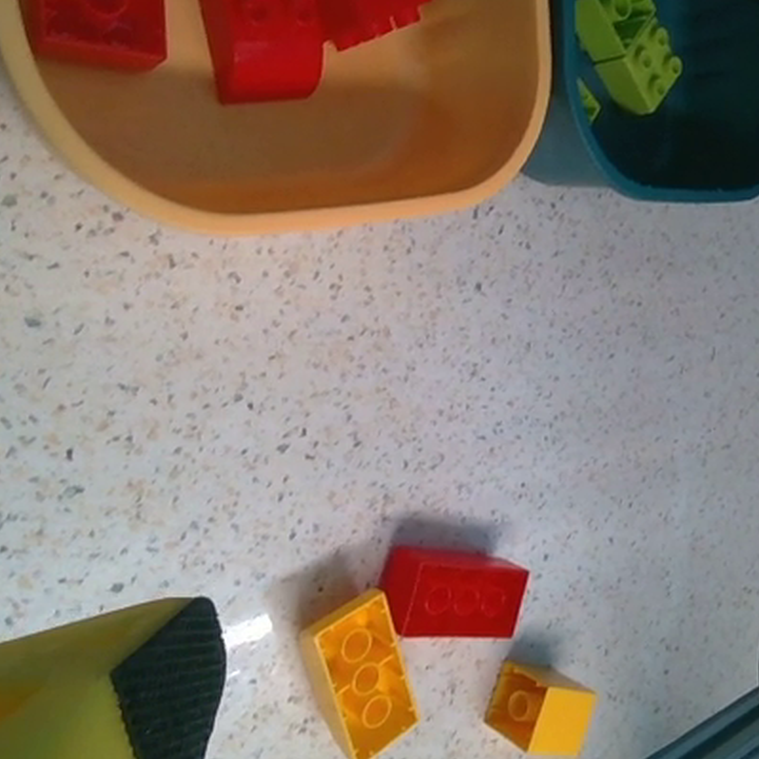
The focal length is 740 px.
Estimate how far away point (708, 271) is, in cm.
43.9
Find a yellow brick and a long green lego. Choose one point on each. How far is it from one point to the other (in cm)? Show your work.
Yellow brick: at (539, 710), depth ≈ 34.2 cm
Long green lego: at (615, 14), depth ≈ 32.8 cm
Difference in the image plane ≈ 31.8 cm
Depth difference = 34.2 − 32.8 = 1.4 cm
Straight-line distance = √(difference in the image plane² + depth difference²) = √(31.8² + 1.4²) = 31.8 cm
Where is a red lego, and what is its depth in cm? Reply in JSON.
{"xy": [446, 594], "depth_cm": 30.6}
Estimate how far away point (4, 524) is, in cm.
21.9
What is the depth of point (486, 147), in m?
0.26
